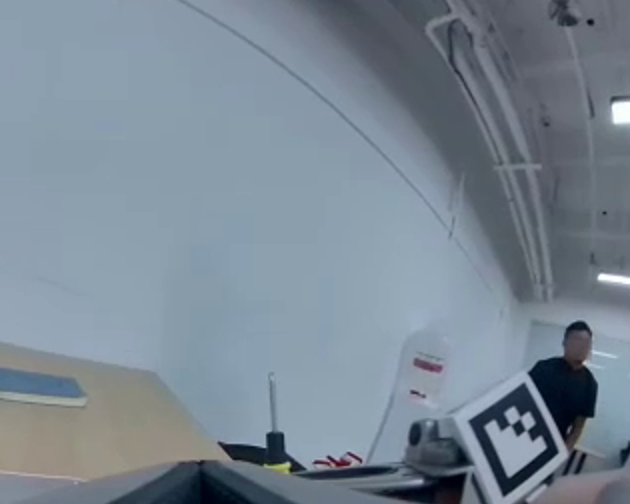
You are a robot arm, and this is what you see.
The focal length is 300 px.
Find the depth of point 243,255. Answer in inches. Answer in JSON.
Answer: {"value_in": 44.9}
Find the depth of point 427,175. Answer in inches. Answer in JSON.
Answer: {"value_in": 91.5}
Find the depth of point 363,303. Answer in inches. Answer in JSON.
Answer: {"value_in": 67.5}
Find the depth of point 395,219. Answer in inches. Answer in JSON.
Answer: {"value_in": 77.1}
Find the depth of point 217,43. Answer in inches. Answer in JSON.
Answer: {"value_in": 43.3}
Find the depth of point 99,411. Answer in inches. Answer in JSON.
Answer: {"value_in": 17.4}
